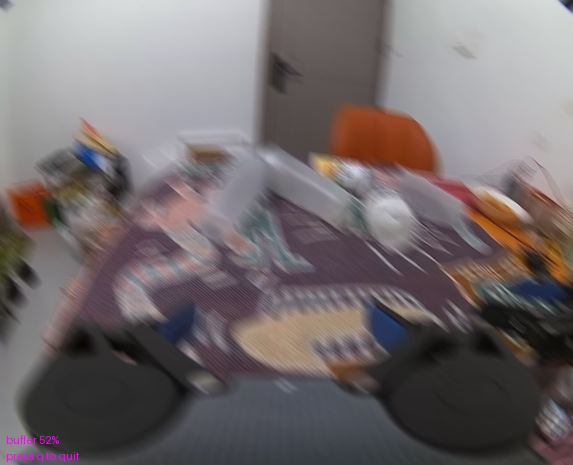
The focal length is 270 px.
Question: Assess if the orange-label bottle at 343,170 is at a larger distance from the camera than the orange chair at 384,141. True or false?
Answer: false

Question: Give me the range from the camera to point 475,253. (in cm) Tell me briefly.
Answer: Approximately 37 centimeters.

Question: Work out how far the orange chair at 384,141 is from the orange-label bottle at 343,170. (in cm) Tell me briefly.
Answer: Best guess: 57 centimeters.

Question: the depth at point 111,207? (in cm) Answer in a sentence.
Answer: It's about 115 centimeters away.

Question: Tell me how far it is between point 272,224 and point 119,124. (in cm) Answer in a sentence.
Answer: I'd say 172 centimeters.

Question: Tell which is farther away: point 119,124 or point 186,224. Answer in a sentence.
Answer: I'd go with point 119,124.

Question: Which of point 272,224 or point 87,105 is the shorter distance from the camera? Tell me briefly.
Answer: point 272,224

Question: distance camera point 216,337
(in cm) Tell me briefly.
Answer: Roughly 22 centimeters from the viewpoint.

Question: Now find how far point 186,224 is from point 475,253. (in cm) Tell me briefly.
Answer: Best guess: 47 centimeters.

